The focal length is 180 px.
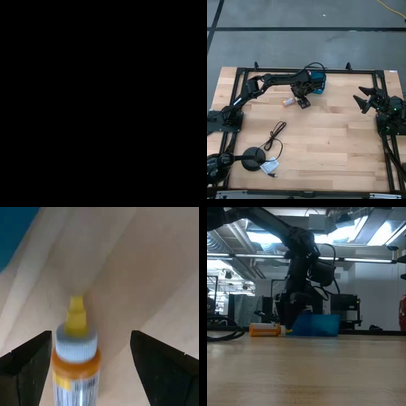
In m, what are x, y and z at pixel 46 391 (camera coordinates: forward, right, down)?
(0.159, -0.049, 0.078)

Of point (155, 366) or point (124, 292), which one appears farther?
point (124, 292)

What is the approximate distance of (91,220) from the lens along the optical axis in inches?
3.88

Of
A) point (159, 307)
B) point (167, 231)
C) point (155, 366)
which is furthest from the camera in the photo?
point (159, 307)

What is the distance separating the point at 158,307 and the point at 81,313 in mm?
53

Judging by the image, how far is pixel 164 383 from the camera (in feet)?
0.249

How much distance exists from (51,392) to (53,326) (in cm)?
7.3

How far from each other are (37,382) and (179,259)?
0.101 m

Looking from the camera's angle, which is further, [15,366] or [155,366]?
[155,366]

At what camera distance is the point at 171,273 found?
114mm

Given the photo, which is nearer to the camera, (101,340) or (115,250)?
(115,250)

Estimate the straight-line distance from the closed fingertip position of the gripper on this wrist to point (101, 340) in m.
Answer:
0.027

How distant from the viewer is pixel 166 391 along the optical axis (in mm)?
75

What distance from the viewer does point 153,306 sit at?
12.3 cm

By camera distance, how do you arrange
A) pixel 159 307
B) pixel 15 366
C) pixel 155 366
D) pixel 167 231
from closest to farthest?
pixel 15 366 → pixel 155 366 → pixel 167 231 → pixel 159 307

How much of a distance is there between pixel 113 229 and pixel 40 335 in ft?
0.234

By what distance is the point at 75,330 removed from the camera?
0.105m

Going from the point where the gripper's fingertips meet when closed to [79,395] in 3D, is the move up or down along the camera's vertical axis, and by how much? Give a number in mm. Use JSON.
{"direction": "down", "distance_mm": 39}

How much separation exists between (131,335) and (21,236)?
86mm

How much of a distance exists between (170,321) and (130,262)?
51 millimetres

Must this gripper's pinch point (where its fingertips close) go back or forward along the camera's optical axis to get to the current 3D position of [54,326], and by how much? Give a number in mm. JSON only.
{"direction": "forward", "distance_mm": 19}

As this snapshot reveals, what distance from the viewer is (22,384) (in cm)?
6.2

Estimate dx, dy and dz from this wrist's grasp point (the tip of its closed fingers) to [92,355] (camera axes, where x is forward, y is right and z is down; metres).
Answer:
(0.002, -0.001, 0.010)

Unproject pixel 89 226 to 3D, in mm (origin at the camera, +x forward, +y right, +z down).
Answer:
(100, -6, -45)

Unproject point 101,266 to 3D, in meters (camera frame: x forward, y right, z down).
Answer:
(0.110, 0.001, -0.024)

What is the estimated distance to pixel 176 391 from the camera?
6.9 centimetres

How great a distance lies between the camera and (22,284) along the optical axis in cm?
11.4
